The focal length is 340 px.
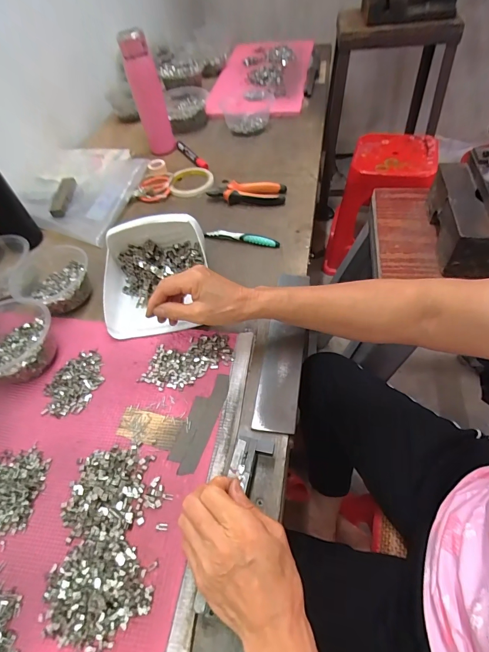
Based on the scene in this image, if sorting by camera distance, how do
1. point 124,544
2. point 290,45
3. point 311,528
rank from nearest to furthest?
point 124,544
point 311,528
point 290,45

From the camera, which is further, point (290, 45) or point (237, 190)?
point (290, 45)

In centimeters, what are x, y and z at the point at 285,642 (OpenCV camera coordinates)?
(3.0, 22.7, 24.6)

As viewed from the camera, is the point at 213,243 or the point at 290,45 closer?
the point at 213,243

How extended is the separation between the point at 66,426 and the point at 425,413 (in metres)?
0.539

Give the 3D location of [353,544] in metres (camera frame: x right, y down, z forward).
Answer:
(0.229, 0.459, 0.725)

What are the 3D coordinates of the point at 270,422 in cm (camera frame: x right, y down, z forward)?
(2.9, 11.0, 39.4)

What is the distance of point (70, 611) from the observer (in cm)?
29.2

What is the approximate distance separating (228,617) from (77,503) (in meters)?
0.183

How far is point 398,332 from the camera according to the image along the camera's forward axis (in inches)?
15.93

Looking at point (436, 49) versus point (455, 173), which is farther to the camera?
point (436, 49)

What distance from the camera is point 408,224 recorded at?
63.8 centimetres

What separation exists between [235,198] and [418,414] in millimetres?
502

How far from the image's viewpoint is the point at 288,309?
40.3 centimetres

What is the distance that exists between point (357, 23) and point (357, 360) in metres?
1.318

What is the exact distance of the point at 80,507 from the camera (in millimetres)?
346

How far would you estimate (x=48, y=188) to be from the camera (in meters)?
0.754

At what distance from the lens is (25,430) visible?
41.2cm

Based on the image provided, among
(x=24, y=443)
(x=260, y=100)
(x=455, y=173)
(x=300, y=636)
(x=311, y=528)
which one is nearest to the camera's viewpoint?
(x=300, y=636)

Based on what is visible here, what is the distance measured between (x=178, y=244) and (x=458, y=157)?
2.018 metres

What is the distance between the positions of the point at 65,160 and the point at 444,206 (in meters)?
0.766

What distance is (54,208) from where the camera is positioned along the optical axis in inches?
26.25

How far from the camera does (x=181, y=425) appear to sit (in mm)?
396
